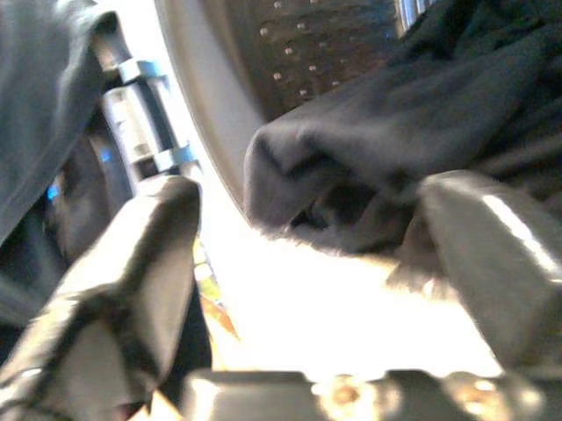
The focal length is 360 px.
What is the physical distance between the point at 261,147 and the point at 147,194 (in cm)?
9.0

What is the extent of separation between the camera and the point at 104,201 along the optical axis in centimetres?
32.7

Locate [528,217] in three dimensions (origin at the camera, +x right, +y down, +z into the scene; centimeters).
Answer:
(4.7, 0.2, 6.8)

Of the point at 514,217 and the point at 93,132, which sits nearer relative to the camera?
the point at 514,217

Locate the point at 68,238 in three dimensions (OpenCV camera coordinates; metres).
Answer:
(-0.190, 0.029, 0.316)

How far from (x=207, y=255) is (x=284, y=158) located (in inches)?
8.50

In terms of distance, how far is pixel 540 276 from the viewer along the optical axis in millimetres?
61

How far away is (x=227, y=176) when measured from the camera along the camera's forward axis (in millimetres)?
307

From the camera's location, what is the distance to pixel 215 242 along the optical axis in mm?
327

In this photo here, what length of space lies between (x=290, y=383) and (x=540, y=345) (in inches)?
1.85

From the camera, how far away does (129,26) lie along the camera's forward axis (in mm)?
298

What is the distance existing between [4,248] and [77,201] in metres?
0.068

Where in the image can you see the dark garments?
[414, 113]

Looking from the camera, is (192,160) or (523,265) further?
(192,160)

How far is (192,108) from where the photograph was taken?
0.305 meters

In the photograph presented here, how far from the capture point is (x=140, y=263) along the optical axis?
0.060 meters

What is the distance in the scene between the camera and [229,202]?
300 mm
